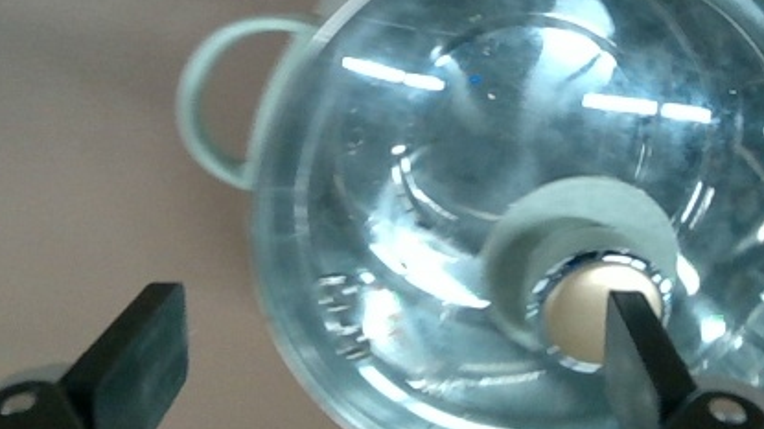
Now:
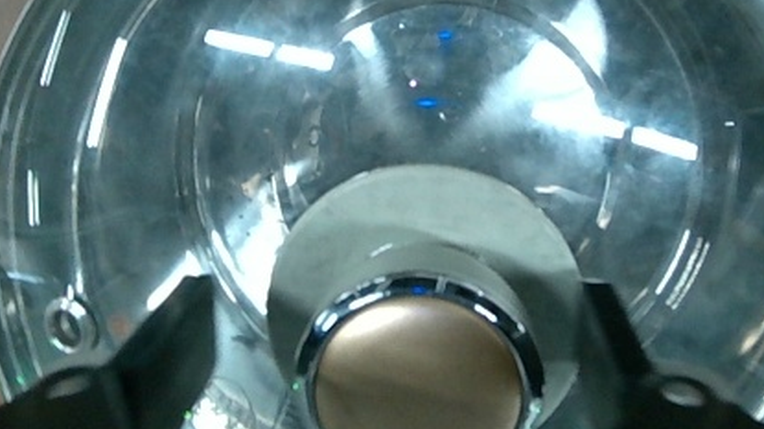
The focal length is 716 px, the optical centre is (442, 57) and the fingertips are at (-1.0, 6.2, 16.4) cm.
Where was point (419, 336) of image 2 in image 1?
[606, 284]
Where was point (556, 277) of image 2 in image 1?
[660, 235]
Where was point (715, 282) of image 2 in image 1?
[723, 208]
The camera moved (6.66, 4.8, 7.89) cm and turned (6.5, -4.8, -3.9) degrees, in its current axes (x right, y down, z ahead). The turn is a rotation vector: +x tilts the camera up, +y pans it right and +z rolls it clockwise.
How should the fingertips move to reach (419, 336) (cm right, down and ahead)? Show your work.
Same point in image 1: (606, 284)
Lens distortion: small
With the camera's turn undone = (606, 284) rotated by (-6.5, 4.8, 3.9) degrees = (660, 397)
Shift in x = 660 - 419 = 241 px
Pixels from centre = 660 - 442 = 218 px
Depth = (focal length * move right - pixels from centre * move ahead) / shift = (716 * 6.66 - 218 * 7.89) / 241 = (4768.56 - 1720.02) / 241 = 3048.54 / 241 = 12.6 cm
Right of the camera = (x - centre x) * depth / focal length = (419 - 442) * 12.6 / 716 = -0.4 cm
Down from the camera = (y - centre y) * depth / focal length = (336 - 57) * 12.6 / 716 = 4.9 cm
From the fingertips = (right, down, depth) - fingertips = (-0.4, 4.9, 12.6) - (-1.0, 6.2, 16.4) = (0.6, -1.3, -3.8) cm
Would the fingertips close on that exact spot? maybe
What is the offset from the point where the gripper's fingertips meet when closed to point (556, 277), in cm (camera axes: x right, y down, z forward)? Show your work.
Same point in image 1: (660, 235)
Lens distortion: small
With the camera's turn undone = (660, 235) rotated by (-6.5, 4.8, 3.9) degrees = (721, 349)
Shift in x = 721 - 556 = 165 px
Pixels from centre = 721 - 442 = 279 px
Depth = (focal length * move right - pixels from centre * move ahead) / shift = (716 * 6.66 - 279 * 7.89) / 165 = (4768.56 - 2201.31) / 165 = 2567.25 / 165 = 15.6 cm
Right of the camera = (x - centre x) * depth / focal length = (556 - 442) * 15.6 / 716 = 2.5 cm
Down from the camera = (y - centre y) * depth / focal length = (277 - 57) * 15.6 / 716 = 4.8 cm
From the fingertips = (right, down, depth) - fingertips = (2.5, 4.8, 15.6) - (-1.0, 6.2, 16.4) = (3.5, -1.4, -0.8) cm
Would the fingertips close on that exact spot? maybe
